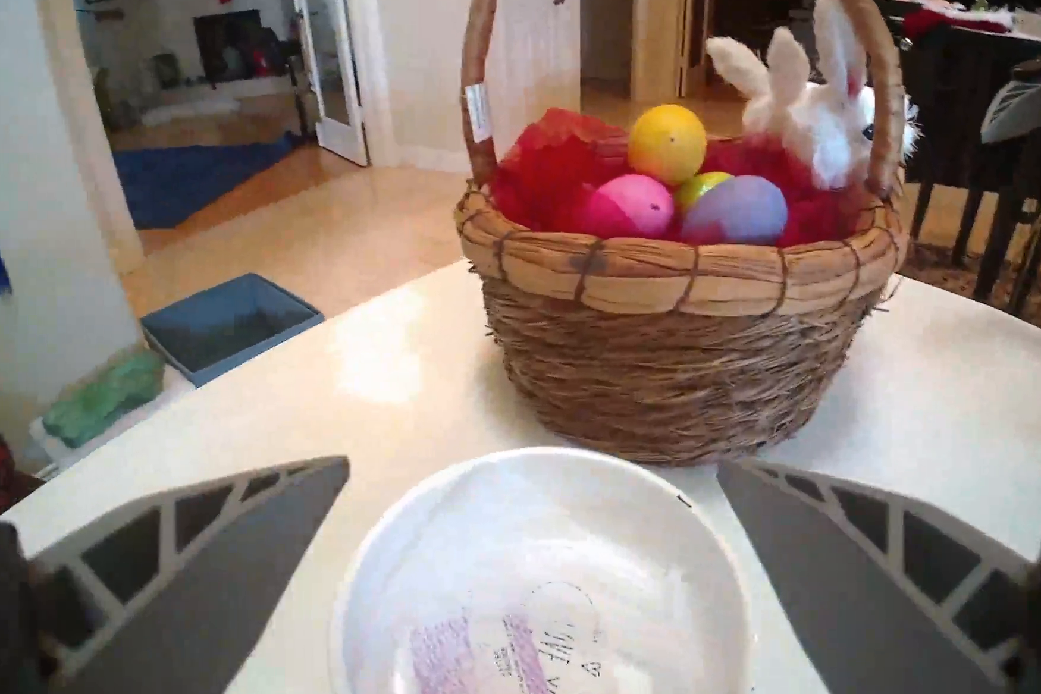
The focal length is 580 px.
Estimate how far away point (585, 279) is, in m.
0.24
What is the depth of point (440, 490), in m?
0.23
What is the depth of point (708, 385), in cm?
25.8
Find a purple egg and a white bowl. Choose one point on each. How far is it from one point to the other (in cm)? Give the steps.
Purple egg: pixel (741, 209), depth ≈ 25.9 cm
White bowl: pixel (540, 622), depth ≈ 21.7 cm
Offset across the image ≈ 19.1 cm
Depth offset = 25.9 − 21.7 = 4.2 cm
Distance = √(offset across the image² + depth offset²) = √(19.1² + 4.2²) = 19.6 cm
